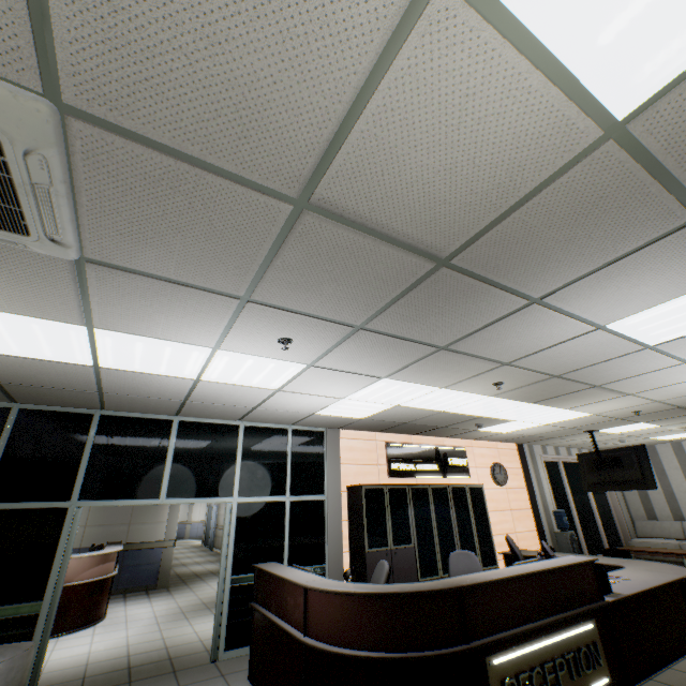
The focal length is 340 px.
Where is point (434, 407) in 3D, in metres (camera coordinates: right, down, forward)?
(1.52, 1.08, 5.69)

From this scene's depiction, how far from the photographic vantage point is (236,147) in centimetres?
146

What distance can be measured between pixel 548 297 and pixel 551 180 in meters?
1.20

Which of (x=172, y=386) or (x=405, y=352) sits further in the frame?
(x=172, y=386)

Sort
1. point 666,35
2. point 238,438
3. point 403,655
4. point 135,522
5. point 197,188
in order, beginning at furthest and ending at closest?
1. point 135,522
2. point 238,438
3. point 403,655
4. point 197,188
5. point 666,35

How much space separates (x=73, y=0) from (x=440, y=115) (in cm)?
125

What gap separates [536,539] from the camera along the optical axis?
873 centimetres

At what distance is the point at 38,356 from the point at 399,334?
3480mm

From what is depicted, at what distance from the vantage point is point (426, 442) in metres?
8.12

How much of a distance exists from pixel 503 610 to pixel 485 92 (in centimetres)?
413

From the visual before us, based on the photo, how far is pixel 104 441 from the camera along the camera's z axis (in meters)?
5.05

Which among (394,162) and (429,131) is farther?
(394,162)

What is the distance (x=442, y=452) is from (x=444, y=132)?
7.84m

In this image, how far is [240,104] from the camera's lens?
4.29ft

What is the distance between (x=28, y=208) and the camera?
1.65 meters

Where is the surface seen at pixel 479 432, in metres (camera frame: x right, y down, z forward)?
(3.17, 2.08, 7.95)

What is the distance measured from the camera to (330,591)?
3.09 m

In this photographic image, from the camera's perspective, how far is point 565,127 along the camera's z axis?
1.43 m

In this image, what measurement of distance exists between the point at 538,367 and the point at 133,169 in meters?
4.26

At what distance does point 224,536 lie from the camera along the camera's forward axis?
5.33 meters

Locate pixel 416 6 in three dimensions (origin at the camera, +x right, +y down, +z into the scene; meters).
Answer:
(0.23, -1.06, 1.08)

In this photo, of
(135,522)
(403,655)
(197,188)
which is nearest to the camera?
(197,188)

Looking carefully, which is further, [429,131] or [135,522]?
[135,522]
